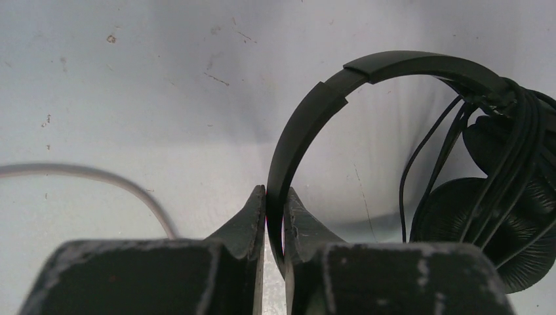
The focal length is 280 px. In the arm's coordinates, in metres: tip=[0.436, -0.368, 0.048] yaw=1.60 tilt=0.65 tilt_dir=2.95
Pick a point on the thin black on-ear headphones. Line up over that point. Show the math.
Thin black on-ear headphones: pixel (493, 212)
Going straight down, the gripper lands at: (268, 173)
Offset right in the picture ≈ 0.110 m
Offset up in the picture ≈ -0.009 m
Picture right, in the arm's axes = (cos(yaw), sin(yaw)) = (cos(1.60), sin(1.60)) = (-0.029, 1.000)
Picture up, in the arm's axes = (-sin(yaw), cos(yaw)) = (-1.000, -0.029)
Move = offset right × picture right + offset up × picture up = 0.110 × (-0.029, 1.000) + (-0.009) × (-1.000, -0.029) = (0.006, 0.110) m
Goal = tip + move = (0.436, -0.368) + (0.006, 0.110) = (0.442, -0.258) m
Distance to move = √(0.006² + 0.110²) = 0.110 m
Lined up already (within 0.02 m)? 0.110 ≥ 0.02, so no
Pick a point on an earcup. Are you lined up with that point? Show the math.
Earcup: pixel (438, 221)
Going straight down, the gripper lands at: (268, 173)
Offset right in the picture ≈ 0.098 m
Offset up in the picture ≈ -0.024 m
Picture right, in the arm's axes = (cos(yaw), sin(yaw)) = (cos(1.60), sin(1.60)) = (-0.029, 1.000)
Picture up, in the arm's axes = (-sin(yaw), cos(yaw)) = (-1.000, -0.029)
Move = offset right × picture right + offset up × picture up = 0.098 × (-0.029, 1.000) + (-0.024) × (-1.000, -0.029) = (0.021, 0.099) m
Goal = tip + move = (0.436, -0.368) + (0.021, 0.099) = (0.457, -0.269) m
Distance to move = √(0.021² + 0.099²) = 0.101 m
Lined up (within 0.02 m)? 0.101 ≥ 0.02, so no
